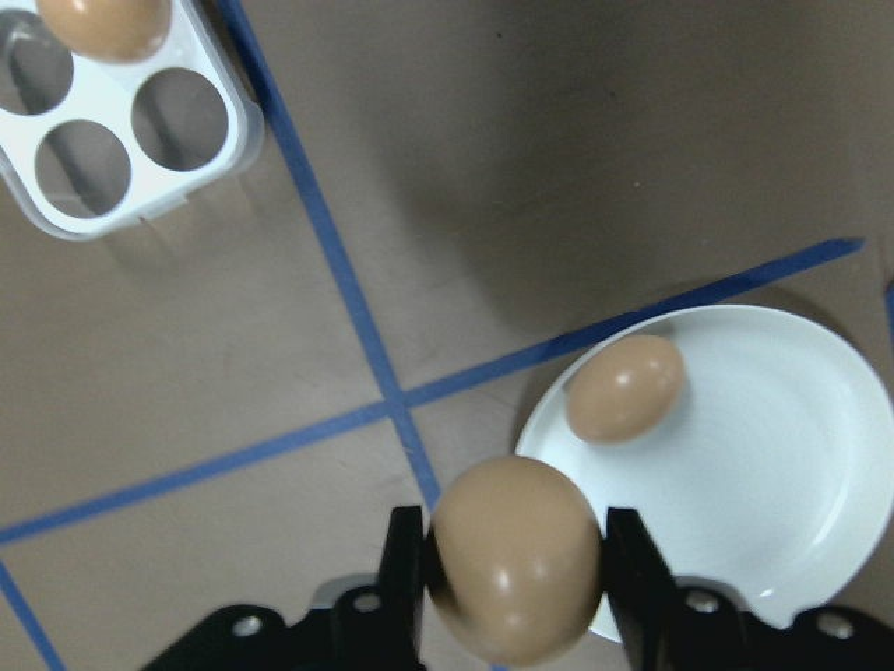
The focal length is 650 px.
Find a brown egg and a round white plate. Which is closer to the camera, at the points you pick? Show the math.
Brown egg: pixel (513, 537), depth: about 14.4 cm
Round white plate: pixel (759, 488), depth: about 31.9 cm
Comparison: 14.4 < 31.9
Closer: brown egg
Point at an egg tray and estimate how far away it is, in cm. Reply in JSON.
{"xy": [106, 143], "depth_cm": 27.5}
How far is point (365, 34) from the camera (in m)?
0.273
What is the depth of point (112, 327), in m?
0.307
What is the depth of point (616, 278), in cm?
29.8
